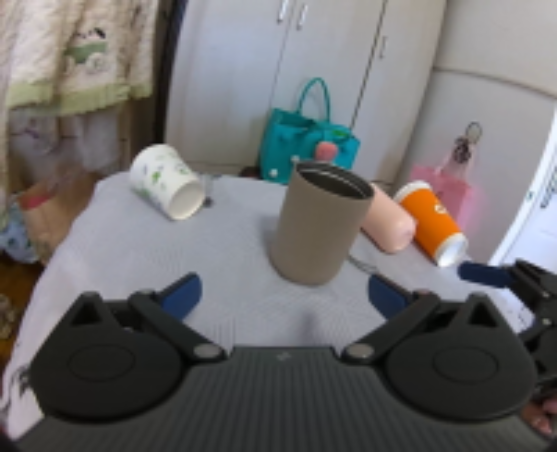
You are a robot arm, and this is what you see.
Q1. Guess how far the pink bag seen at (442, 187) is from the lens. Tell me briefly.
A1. Approximately 856 millimetres.

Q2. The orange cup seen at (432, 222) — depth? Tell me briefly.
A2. Looks like 345 millimetres.

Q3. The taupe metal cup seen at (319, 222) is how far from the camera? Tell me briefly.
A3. Close to 207 millimetres.

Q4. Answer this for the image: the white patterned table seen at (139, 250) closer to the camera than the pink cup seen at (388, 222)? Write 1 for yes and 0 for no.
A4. 1

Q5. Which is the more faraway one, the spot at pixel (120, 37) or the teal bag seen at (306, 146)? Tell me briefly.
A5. The farther one is the teal bag seen at (306, 146).

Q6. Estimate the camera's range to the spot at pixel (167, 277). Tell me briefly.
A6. Depth: 209 millimetres.

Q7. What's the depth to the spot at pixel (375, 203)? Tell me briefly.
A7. About 340 millimetres.

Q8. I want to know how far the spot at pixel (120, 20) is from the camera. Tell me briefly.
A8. I'd say 411 millimetres.

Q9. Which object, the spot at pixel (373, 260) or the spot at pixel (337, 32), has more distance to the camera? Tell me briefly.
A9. The spot at pixel (337, 32) is farther.

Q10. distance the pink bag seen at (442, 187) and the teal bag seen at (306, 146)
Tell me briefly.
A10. Approximately 558 millimetres.

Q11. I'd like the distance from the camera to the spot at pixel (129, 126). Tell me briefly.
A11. The spot at pixel (129, 126) sits about 861 millimetres away.

